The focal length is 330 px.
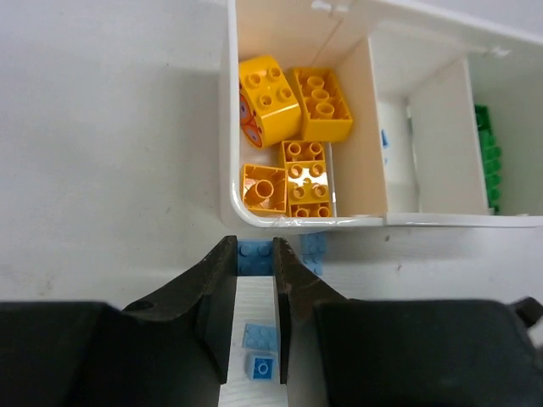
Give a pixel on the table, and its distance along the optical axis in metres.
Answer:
(102, 169), 0.217 metres

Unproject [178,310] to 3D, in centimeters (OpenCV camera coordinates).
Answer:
(-2.0, 2.1, 6.9)

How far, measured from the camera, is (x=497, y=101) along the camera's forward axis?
305 mm

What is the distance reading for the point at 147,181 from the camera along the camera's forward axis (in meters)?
0.23

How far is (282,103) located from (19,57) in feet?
0.57

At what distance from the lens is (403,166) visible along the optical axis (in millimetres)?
296

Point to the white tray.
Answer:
(227, 127)

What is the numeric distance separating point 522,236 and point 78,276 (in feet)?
1.31

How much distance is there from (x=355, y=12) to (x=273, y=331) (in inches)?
8.57

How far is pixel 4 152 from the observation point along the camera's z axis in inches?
7.89

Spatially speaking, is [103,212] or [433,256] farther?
[433,256]

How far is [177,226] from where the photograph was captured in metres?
0.23

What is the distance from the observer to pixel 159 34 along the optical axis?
0.25 metres

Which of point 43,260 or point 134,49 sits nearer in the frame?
point 43,260

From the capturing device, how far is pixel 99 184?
0.21m

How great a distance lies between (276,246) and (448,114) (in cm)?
21.4

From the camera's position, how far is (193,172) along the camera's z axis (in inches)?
9.33

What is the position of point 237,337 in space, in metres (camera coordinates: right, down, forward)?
(-0.025, 0.089, 0.227)
